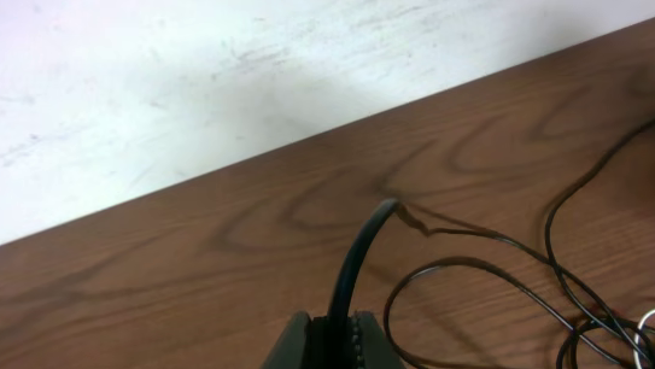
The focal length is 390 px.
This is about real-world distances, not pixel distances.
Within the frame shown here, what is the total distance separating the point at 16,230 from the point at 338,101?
445 millimetres

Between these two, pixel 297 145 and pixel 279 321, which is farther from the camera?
pixel 297 145

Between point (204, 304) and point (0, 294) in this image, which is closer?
point (204, 304)

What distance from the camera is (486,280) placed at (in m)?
0.390

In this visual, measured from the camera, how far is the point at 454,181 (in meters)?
0.448

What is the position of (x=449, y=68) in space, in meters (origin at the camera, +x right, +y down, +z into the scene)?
(0.149, -0.142, 0.480)

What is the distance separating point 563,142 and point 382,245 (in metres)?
0.242

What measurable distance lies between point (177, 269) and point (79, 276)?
0.428 ft

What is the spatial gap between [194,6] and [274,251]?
0.846 ft

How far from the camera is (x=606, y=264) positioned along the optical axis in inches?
14.82

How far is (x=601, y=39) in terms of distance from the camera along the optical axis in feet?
1.662

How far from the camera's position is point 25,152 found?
16.03 inches

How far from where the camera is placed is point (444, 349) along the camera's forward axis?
367 millimetres

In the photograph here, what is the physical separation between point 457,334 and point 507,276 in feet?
0.255

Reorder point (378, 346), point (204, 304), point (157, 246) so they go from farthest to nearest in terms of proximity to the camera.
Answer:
1. point (157, 246)
2. point (204, 304)
3. point (378, 346)

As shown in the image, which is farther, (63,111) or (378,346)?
(63,111)

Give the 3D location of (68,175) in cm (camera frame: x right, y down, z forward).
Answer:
(-29.7, -1.0, 45.1)

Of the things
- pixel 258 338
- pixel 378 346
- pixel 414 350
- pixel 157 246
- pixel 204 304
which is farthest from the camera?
pixel 157 246

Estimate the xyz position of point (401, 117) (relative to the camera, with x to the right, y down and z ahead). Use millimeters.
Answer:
(94, -85, 503)

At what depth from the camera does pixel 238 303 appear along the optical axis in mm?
426

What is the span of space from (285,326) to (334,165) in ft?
0.645

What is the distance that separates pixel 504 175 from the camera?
17.34 inches

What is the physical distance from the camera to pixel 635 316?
1.149 feet
